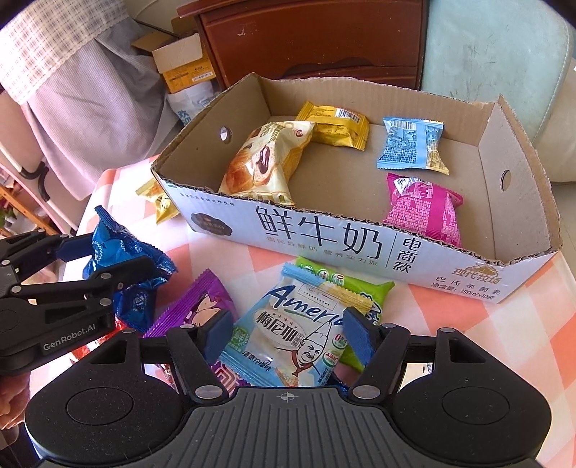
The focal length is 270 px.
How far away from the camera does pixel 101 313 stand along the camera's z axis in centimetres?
11.0

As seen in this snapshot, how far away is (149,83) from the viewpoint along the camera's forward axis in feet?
1.659

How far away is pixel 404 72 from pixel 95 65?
26.73 inches

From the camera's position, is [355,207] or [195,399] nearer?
[195,399]

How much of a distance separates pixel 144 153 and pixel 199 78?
23.7cm

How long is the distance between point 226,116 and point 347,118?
0.418ft

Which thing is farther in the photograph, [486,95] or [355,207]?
[486,95]

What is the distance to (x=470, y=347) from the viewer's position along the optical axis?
0.223 feet

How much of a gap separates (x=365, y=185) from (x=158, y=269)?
7.47 inches

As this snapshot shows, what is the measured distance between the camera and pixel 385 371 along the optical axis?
6.5 cm

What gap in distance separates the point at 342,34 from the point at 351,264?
1.533 feet

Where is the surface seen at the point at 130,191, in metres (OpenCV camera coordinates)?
(-0.211, -0.077, 0.308)

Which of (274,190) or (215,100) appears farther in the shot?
(215,100)

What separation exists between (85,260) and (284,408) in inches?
13.05

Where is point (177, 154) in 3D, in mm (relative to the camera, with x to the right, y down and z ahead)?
(-92, -78, 199)

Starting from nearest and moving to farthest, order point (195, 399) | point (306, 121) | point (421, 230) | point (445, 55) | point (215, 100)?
1. point (195, 399)
2. point (421, 230)
3. point (215, 100)
4. point (306, 121)
5. point (445, 55)

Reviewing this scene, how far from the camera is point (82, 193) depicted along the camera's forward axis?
0.598m

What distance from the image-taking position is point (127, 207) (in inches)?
11.51

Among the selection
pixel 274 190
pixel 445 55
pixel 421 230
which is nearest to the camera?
pixel 421 230

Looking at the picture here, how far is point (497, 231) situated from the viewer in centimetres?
17.9

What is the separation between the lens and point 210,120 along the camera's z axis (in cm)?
22.9

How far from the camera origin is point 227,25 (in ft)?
1.125

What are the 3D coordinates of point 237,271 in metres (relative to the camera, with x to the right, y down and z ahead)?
(-0.043, 0.019, 0.223)
